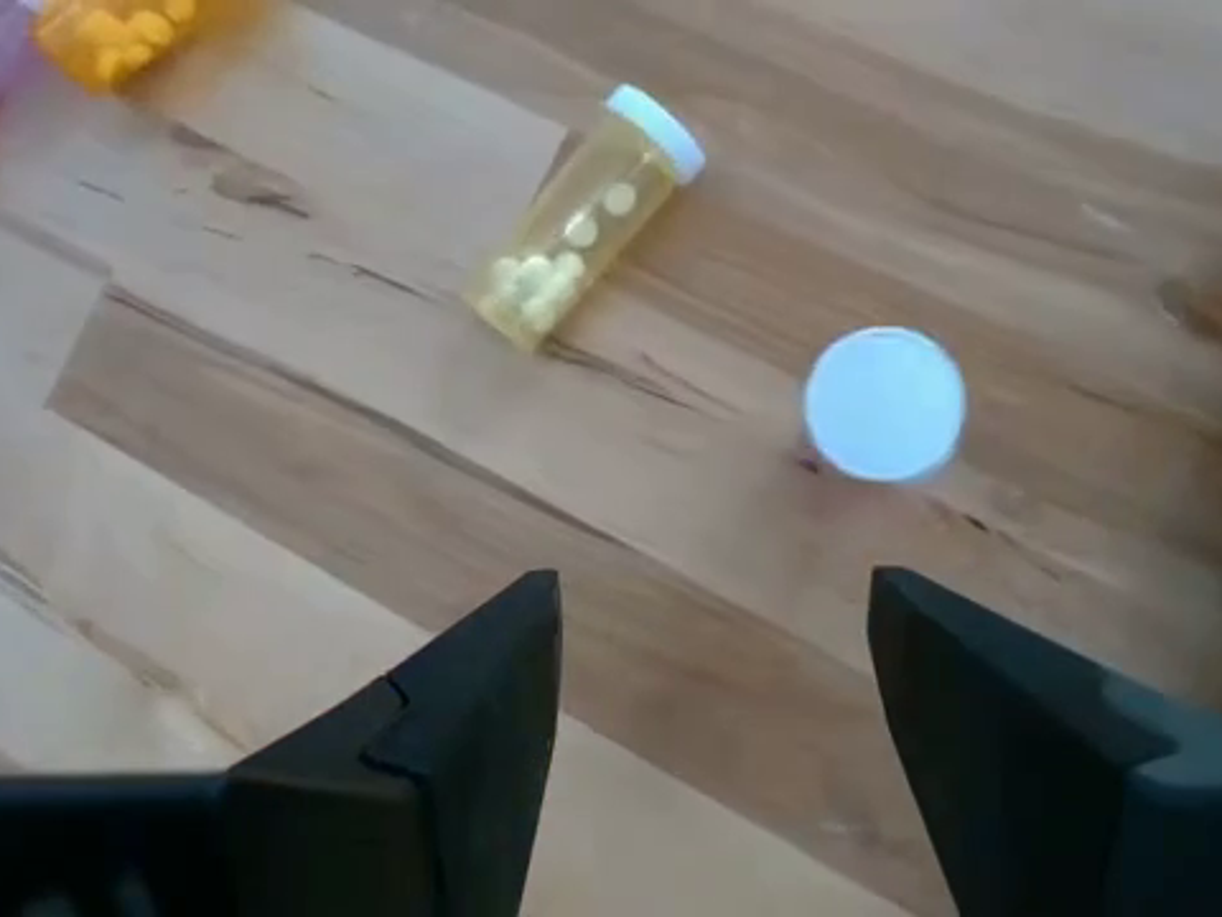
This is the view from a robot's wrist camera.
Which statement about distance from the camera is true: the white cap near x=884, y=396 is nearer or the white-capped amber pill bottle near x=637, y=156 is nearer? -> the white cap is nearer
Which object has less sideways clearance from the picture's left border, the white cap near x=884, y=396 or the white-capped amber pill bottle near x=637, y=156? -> the white-capped amber pill bottle
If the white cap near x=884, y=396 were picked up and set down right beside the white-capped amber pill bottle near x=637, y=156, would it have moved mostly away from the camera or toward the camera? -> away from the camera
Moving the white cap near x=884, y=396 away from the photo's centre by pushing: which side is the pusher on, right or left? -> left
